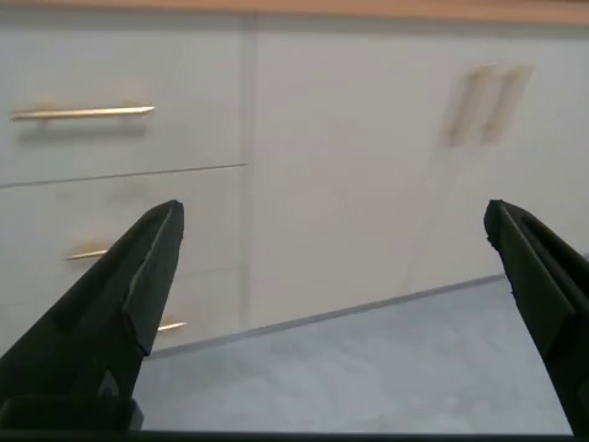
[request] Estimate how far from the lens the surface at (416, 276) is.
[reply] 96.2 cm
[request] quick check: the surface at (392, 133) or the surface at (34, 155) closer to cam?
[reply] The surface at (34, 155)
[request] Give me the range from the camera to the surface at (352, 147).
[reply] 63.2 cm
